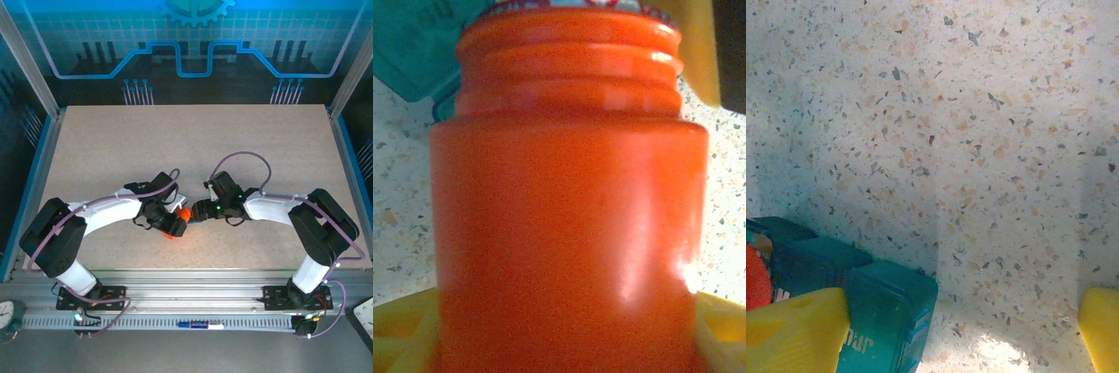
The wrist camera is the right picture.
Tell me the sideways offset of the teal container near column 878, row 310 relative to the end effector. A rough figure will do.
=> Just about 0.03 m to the left.
